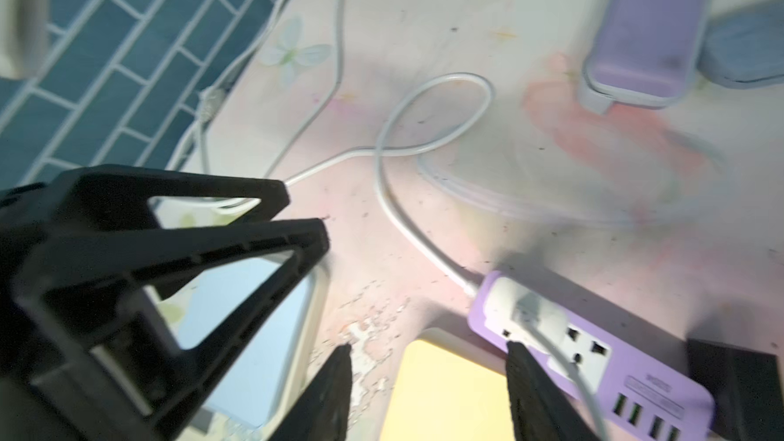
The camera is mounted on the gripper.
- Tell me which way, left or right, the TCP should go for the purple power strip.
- right
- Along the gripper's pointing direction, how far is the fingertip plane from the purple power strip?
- around 54 mm
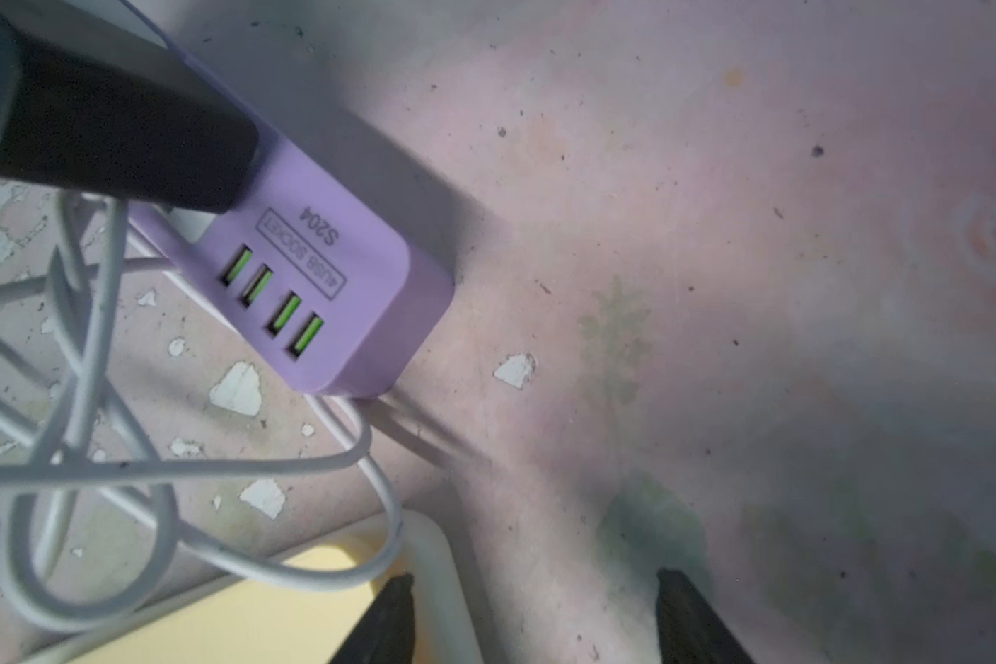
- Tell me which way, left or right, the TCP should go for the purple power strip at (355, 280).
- left
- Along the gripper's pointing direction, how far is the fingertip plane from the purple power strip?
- around 56 mm
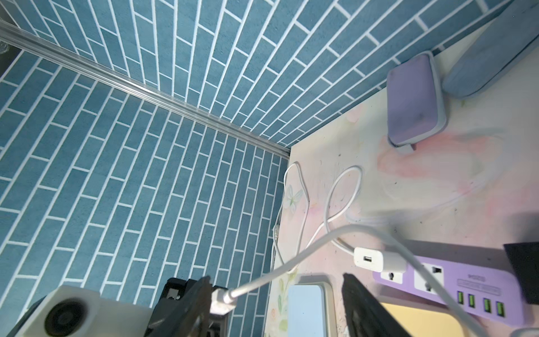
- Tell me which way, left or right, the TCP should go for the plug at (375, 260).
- right
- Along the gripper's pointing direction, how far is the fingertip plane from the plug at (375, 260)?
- around 126 mm
